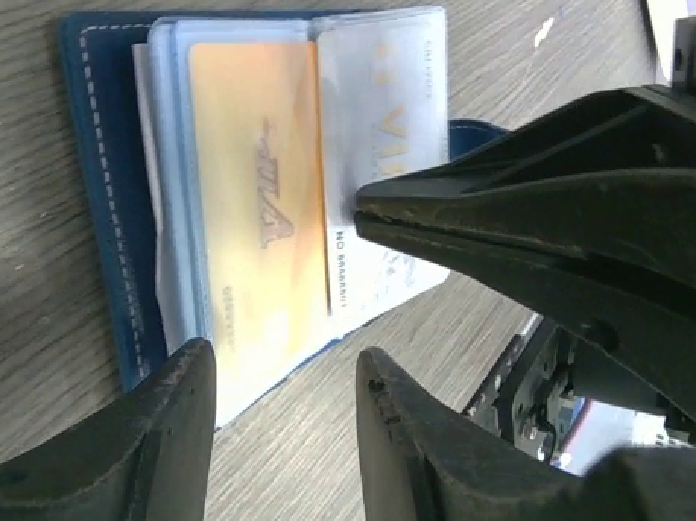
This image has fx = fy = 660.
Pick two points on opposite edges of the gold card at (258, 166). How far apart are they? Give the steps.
True size ≈ 8.9 cm
Edge pixels: (251, 43), (273, 385)
Size in pixels = √((273 - 251)² + (385 - 43)²) = 343 px
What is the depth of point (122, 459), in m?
0.080
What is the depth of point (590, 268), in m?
0.142
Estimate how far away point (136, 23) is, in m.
0.133
